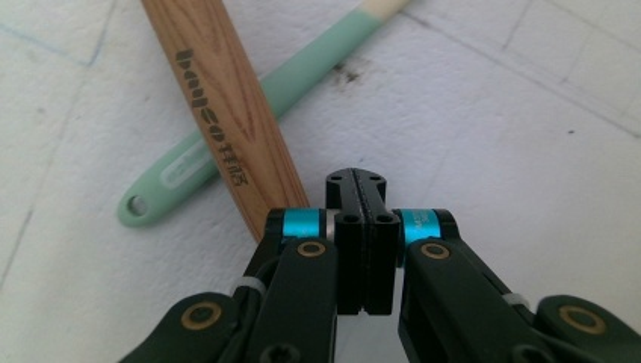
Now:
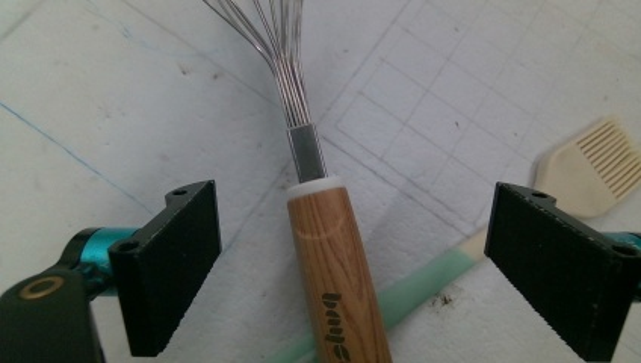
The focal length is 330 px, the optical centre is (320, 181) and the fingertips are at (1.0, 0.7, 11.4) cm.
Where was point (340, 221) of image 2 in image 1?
out of view
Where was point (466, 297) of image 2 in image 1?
[376, 69]
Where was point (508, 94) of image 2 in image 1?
out of view
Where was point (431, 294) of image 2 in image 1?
[328, 68]
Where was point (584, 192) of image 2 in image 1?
out of view
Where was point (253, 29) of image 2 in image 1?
out of view
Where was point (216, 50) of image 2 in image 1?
out of view
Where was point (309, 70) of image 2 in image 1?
out of view
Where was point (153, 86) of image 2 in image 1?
out of view
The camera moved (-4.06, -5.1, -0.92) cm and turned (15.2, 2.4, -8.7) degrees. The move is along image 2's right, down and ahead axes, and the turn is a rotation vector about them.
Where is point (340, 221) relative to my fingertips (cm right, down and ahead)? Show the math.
Match in image 1: out of view, so can't triangulate
Depth by eye: about 10.4 cm
Right of the camera = (x - centre x) * depth / focal length = (340 - 320) * 10.4 / 330 = 0.6 cm
Down from the camera = (y - centre y) * depth / focal length = (221 - 181) * 10.4 / 330 = 1.3 cm
From the fingertips = (right, down, depth) - fingertips = (0.6, 1.3, 10.4) - (1.0, 0.7, 11.4) = (-0.4, 0.6, -1.0) cm
Between the fingers? yes
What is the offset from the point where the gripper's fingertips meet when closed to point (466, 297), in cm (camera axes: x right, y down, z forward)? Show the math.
Match in image 1: (376, 69)
Lens distortion: small
Corrected for the turn = (376, 69) rotated by (-15.2, -2.4, 8.7) degrees = (368, 169)
Disparity in y = 169 - 297 = -128 px
Pixels from centre = 169 - 181 = -12 px
Depth = (focal length * move down - pixels from centre * move ahead) / disparity = (330 * (-5.1) - (-12) * (-0.92)) / (-128) = (-1683 - 11.04) / (-128) = -1694.04 / (-128) = 13.2 cm
Right of the camera = (x - centre x) * depth / focal length = (466 - 320) * 13.2 / 330 = 5.8 cm
Down from the camera = (y - centre y) * depth / focal length = (297 - 181) * 13.2 / 330 = 4.6 cm
From the fingertips = (right, down, depth) - fingertips = (5.8, 4.6, 13.2) - (1.0, 0.7, 11.4) = (4.8, 3.9, 1.8) cm
Between the fingers? no
